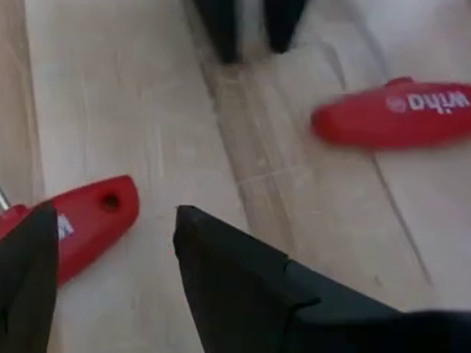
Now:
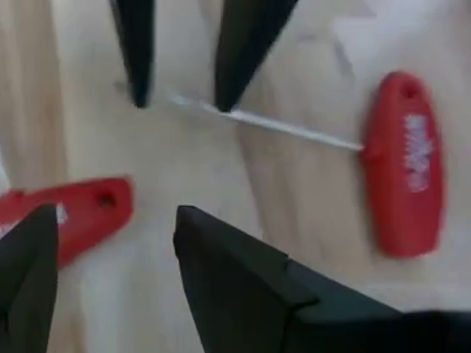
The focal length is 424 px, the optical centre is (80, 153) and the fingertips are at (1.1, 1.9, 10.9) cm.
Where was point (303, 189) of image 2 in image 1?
[295, 203]
